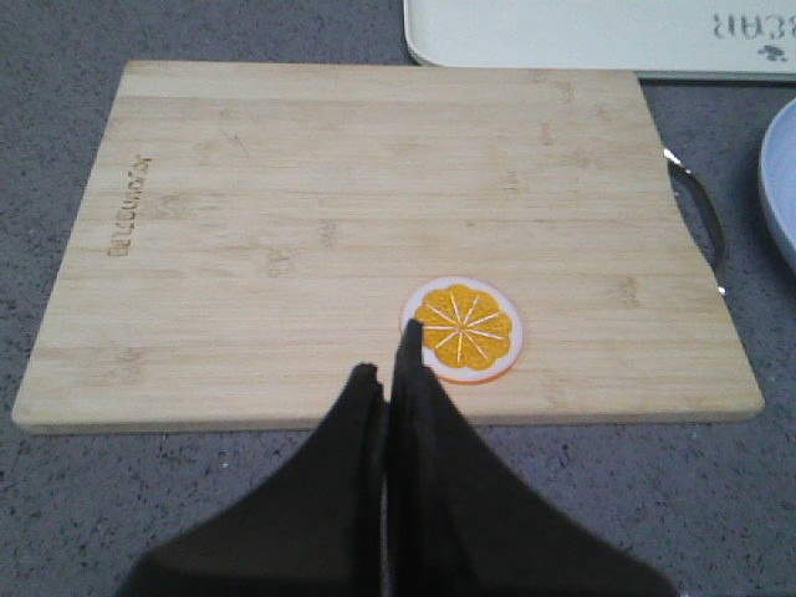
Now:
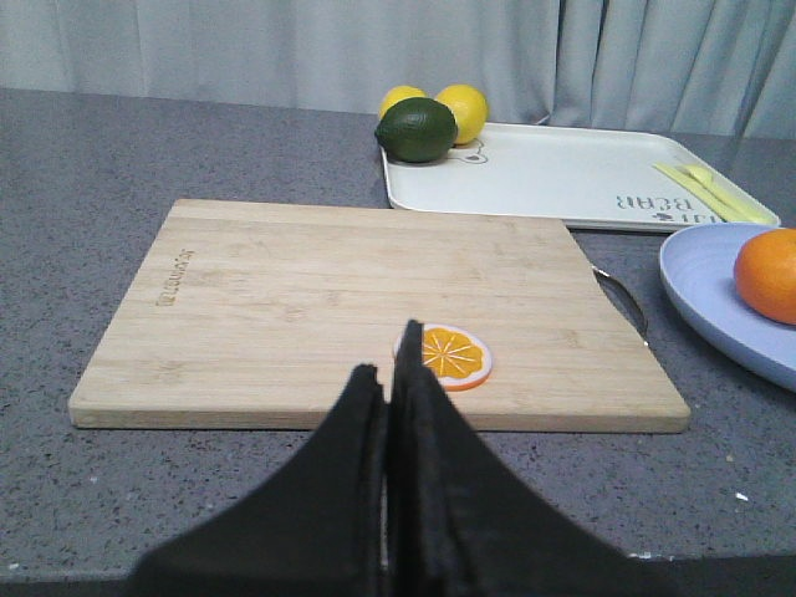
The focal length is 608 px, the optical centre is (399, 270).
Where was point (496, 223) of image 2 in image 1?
[545, 85]
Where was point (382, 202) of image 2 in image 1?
[398, 42]
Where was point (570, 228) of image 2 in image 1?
[645, 82]
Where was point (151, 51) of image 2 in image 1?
out of view
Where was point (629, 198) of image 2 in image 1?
[731, 18]
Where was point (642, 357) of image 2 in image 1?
[715, 318]
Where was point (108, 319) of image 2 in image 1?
[58, 262]
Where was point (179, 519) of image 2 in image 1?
hidden
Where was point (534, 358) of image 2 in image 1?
[576, 326]
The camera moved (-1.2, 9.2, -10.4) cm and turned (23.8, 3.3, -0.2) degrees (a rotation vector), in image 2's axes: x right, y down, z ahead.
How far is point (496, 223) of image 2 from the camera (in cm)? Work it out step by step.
Same point in image 1: (545, 85)
Lens distortion: small
Without the rotation = (545, 85) rotated by (-23.8, -3.3, 0.2) degrees = (504, 344)
Disparity in y = 344 - 223 = 121 px
Pixels from centre = 344 - 270 = 74 px
Depth = (focal length * move down - pixels from centre * move ahead) / disparity = (608 * 9.2 - 74 * (-10.4)) / 121 = (5593.6 - (-769.6)) / 121 = 6363.2 / 121 = 52.6 cm
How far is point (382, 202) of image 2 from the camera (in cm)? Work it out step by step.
Same point in image 1: (398, 42)
Lens distortion: small
Without the rotation = (398, 42) rotated by (-23.8, -3.3, 0.2) degrees = (364, 304)
Disparity in y = 304 - 202 = 102 px
Pixels from centre = 304 - 270 = 34 px
Depth = (focal length * move down - pixels from centre * move ahead) / disparity = (608 * 9.2 - 34 * (-10.4)) / 102 = (5593.6 - (-353.6)) / 102 = 5947.2 / 102 = 58.3 cm
